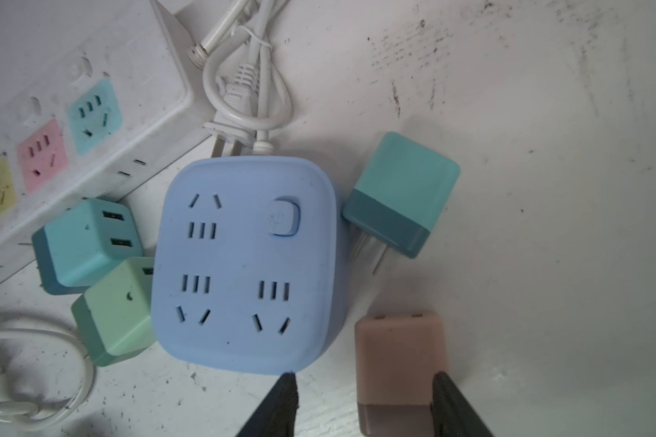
Before approaching the blue socket cube at [245, 267], the arm must first move 5.5 cm to the left and 1.6 cm up.
Measured against the claw, the plug at [396, 361] lies right.
With respect to the fingers, the lone adapter at [400, 193] is located on the right.
Looking down the gripper's axis, the fingertips are behind the blue socket cube at [245, 267] by 4.6 cm.
Measured along the approach axis, the fingertips are short of the plug at [396, 361] by 1.6 cm.
Ignoring sideways offset, the lone adapter at [400, 193] is ahead of the fingertips along the approach axis by 5.5 cm.
